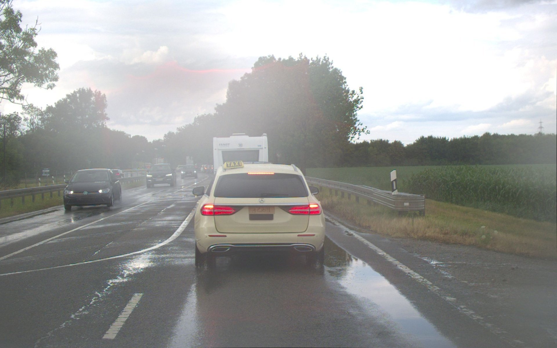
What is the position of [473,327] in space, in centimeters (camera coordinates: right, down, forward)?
(178, 141, 899)

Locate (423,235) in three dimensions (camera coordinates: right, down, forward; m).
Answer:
(2.82, 1.24, 19.11)

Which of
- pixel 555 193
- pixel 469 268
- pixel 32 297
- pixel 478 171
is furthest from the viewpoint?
pixel 478 171

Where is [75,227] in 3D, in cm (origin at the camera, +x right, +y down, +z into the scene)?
(-490, 137, 2424)

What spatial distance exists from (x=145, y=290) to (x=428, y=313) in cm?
357

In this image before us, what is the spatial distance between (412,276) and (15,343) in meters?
6.10

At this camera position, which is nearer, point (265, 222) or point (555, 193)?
point (265, 222)

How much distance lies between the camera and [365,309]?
1013 centimetres

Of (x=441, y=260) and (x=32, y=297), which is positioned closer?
(x=32, y=297)

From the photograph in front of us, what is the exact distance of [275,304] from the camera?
10.6 m

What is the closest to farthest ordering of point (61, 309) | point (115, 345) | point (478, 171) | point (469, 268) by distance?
point (115, 345) → point (61, 309) → point (469, 268) → point (478, 171)

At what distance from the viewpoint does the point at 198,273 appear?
13.4m

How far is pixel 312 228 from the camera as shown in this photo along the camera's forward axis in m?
13.2

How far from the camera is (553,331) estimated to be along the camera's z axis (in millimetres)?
8934

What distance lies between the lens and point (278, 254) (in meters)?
13.0

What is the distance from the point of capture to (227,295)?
1125cm

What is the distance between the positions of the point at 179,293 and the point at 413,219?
1087 cm

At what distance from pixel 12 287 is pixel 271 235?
11.0 ft

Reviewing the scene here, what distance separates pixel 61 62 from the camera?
50.1 m

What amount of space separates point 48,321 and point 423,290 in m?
4.54

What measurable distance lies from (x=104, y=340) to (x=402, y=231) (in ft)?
39.9

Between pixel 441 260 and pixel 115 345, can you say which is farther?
pixel 441 260

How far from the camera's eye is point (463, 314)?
981cm
